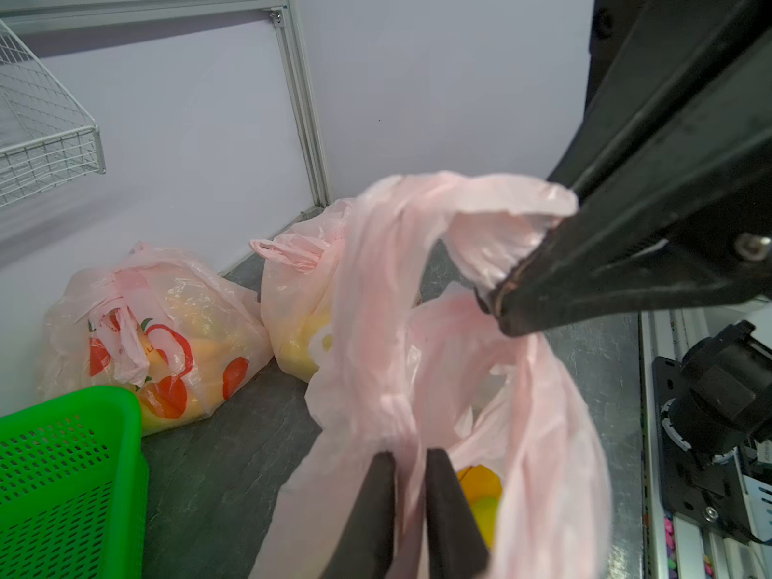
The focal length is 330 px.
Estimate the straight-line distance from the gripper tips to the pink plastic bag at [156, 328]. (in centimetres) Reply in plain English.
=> Straight-line range from the fingertips to the pink plastic bag at [156, 328]: 39.6 cm.
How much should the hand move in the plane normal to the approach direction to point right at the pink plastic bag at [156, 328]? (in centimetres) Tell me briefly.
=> You'd move 28.3 cm to the left and 12.1 cm down.
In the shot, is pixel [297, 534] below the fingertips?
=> Yes.
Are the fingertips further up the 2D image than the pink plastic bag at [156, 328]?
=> No.
